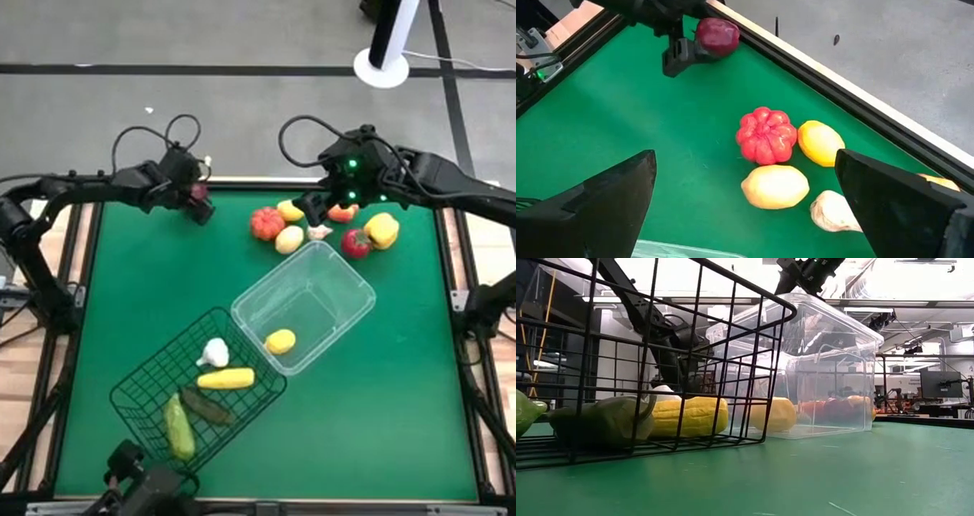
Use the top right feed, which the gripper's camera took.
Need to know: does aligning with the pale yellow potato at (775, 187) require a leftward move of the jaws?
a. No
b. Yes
a.
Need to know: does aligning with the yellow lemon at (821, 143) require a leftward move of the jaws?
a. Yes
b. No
b.
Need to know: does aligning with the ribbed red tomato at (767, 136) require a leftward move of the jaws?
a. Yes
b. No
b.
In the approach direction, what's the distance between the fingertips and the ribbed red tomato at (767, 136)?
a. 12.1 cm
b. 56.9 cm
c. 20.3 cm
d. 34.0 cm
c.
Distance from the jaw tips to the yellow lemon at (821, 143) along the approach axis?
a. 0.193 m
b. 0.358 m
a.
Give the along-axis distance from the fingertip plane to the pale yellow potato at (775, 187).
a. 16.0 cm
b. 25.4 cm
a.
